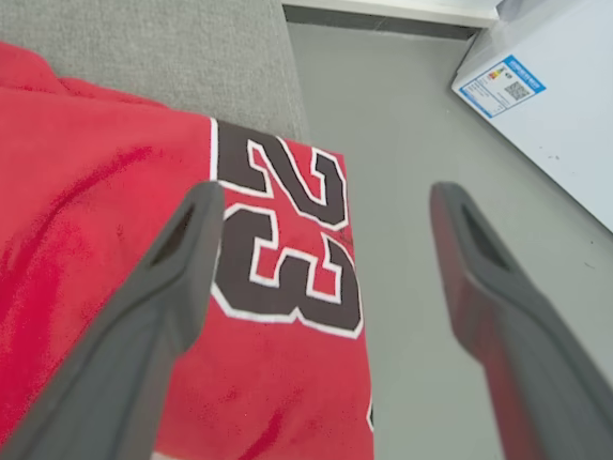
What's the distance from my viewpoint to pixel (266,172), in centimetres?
The camera is 20.8cm from pixel (266,172).
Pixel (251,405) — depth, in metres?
Maybe 0.180m.
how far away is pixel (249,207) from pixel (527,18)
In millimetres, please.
About 620mm apart.
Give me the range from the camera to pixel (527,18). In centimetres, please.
Around 65.9cm.
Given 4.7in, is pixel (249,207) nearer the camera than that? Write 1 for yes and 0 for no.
0
